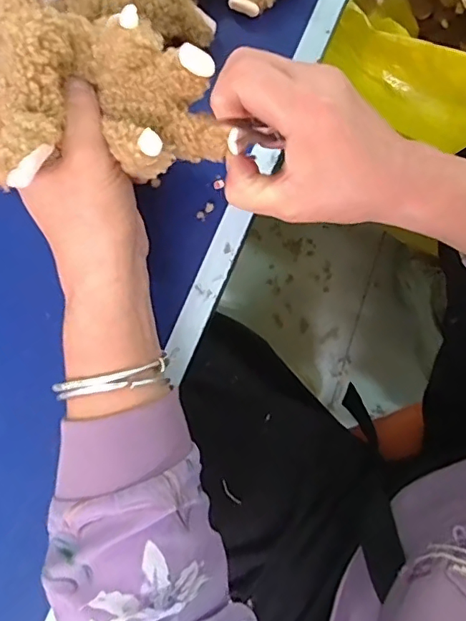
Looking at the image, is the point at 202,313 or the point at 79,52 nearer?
the point at 79,52

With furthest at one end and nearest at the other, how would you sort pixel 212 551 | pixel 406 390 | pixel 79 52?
pixel 406 390
pixel 212 551
pixel 79 52

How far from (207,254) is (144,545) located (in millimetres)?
180

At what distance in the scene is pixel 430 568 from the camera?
32.7 cm

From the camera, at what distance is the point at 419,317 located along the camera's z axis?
85.4 centimetres

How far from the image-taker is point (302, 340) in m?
0.89

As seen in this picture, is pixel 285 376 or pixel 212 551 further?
pixel 285 376

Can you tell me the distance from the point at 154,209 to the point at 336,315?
0.57 meters

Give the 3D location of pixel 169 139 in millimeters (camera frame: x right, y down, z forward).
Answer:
(-36, -97, 289)

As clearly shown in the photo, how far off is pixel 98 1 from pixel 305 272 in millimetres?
642

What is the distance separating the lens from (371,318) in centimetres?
87.8

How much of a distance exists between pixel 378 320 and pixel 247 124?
669 millimetres

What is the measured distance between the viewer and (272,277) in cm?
90.8

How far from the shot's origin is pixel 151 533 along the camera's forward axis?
0.31 m

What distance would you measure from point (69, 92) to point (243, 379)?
29.9 centimetres

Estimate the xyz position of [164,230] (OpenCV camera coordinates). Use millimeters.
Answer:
(-49, -59, 378)

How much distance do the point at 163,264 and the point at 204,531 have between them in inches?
6.82

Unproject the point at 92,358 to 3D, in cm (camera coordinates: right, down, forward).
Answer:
(-7.7, 2.5, 30.6)

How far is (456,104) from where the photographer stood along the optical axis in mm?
543

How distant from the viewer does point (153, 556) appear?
30.9cm

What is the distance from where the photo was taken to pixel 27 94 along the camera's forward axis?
276 millimetres

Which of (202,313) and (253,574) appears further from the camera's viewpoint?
(253,574)

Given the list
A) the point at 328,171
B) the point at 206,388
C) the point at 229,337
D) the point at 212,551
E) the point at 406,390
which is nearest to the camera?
the point at 328,171
